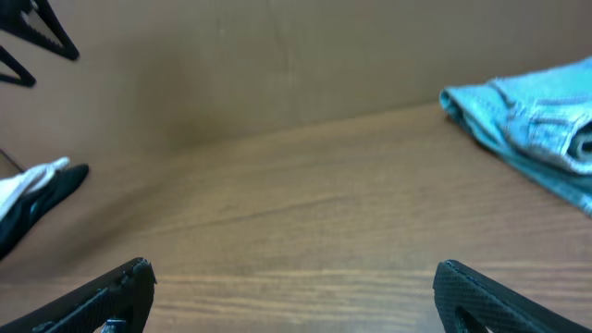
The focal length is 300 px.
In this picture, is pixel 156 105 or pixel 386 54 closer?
pixel 386 54

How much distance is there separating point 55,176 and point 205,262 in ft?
1.775

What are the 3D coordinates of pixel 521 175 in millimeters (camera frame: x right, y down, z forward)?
(262, 12, 342)

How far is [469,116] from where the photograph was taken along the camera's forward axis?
410 mm

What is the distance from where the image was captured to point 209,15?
0.528 m

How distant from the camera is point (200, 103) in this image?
0.634 metres

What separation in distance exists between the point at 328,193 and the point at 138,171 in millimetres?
464

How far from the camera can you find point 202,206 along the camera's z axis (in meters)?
0.465

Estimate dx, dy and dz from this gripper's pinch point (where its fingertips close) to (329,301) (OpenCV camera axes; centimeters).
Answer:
(3.3, 8.8, 17.5)

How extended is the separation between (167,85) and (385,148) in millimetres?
452

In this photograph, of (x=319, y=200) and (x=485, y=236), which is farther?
(x=319, y=200)

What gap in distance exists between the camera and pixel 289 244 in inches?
13.62

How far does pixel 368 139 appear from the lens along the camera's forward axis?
1.674 feet

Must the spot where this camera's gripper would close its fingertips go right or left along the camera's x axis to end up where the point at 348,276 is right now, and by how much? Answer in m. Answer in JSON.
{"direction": "right", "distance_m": 0.053}

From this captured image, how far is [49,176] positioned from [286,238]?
2.026 ft

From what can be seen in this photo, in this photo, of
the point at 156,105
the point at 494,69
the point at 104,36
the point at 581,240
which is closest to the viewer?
the point at 581,240

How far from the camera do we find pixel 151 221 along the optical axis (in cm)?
46.6

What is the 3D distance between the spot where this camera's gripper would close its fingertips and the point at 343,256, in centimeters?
22.9

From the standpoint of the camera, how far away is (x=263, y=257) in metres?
0.338

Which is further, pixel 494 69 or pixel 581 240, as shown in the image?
pixel 494 69

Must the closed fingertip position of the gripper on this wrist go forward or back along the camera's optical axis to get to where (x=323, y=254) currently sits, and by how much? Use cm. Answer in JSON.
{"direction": "forward", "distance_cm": 22.4}

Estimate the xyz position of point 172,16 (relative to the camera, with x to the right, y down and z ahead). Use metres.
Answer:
(-0.218, -0.269, 0.537)

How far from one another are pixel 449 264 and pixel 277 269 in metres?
0.251

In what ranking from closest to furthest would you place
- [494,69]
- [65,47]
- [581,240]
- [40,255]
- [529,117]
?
[581,240], [529,117], [65,47], [40,255], [494,69]

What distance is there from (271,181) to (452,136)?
0.929 ft

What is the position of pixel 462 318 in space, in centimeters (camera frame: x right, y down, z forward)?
(4.7, 4.2, 8.2)

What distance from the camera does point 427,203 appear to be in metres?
0.344
